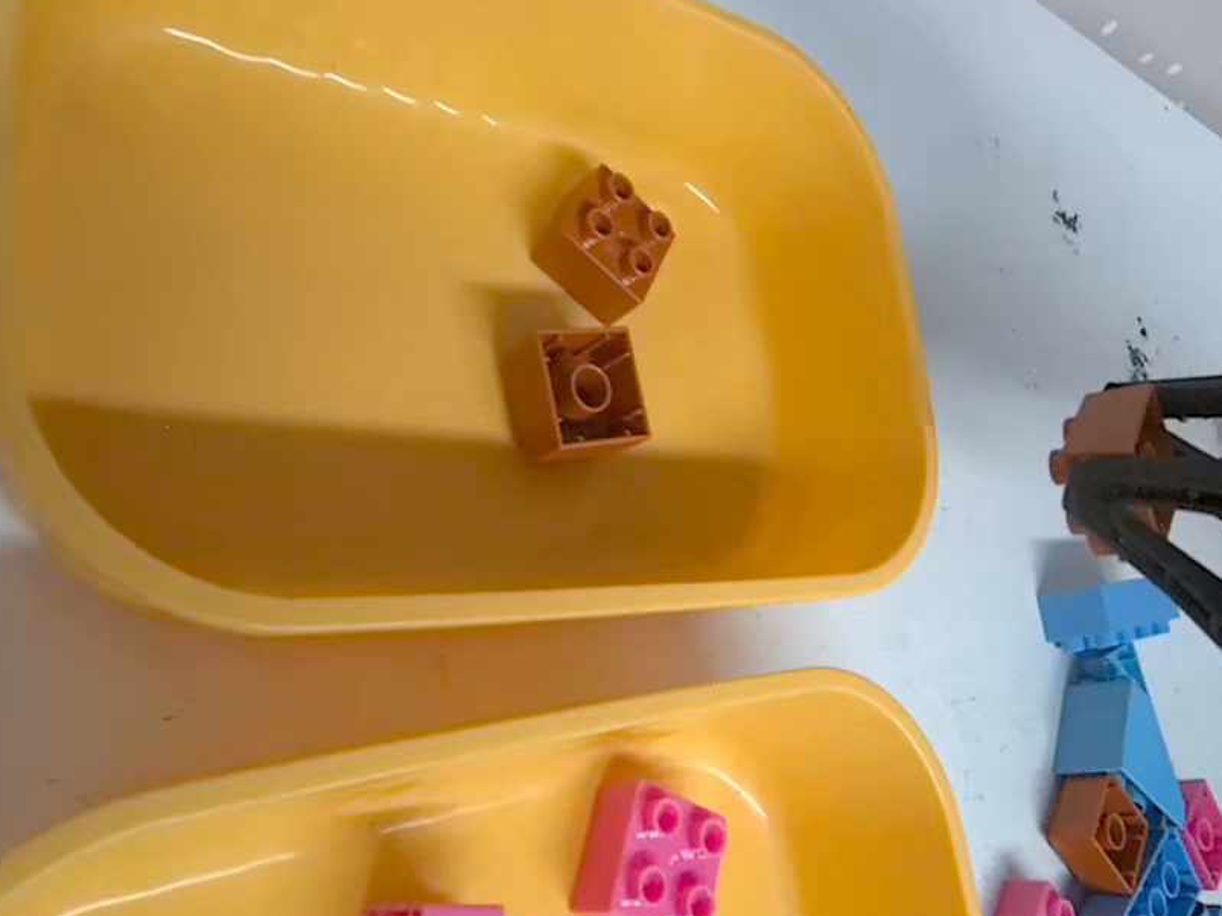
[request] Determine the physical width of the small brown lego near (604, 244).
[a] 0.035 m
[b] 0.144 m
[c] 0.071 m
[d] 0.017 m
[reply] [a] 0.035 m
